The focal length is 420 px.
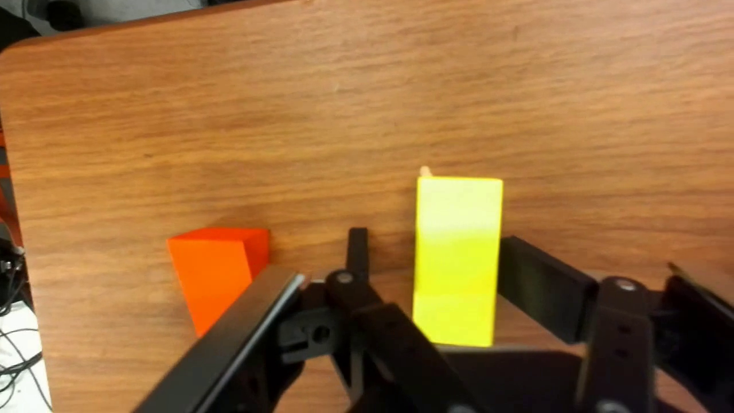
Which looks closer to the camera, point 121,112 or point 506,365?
point 506,365

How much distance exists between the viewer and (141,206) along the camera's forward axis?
0.183 metres

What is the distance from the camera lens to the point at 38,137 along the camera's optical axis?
0.187 meters

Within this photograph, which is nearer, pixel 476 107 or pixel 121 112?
pixel 476 107

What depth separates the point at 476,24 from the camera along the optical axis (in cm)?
15.3

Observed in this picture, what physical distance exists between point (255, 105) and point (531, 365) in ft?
0.446

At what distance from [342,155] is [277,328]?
0.264ft

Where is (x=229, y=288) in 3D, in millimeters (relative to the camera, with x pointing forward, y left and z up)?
(161, 53, -31)

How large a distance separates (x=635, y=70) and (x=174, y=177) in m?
0.182

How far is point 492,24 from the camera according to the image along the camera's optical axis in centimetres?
15.2

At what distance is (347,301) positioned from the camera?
106mm

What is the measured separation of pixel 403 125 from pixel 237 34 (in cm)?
7.6

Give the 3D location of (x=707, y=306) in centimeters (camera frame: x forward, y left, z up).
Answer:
(10.0, -8.0, -2.3)

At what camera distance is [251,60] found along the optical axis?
16.8 centimetres

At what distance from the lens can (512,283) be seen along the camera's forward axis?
142 mm

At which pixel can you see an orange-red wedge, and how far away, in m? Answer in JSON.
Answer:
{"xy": [212, 264], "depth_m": 0.157}

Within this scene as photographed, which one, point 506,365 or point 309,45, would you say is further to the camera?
point 309,45

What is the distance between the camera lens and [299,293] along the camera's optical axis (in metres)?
0.118
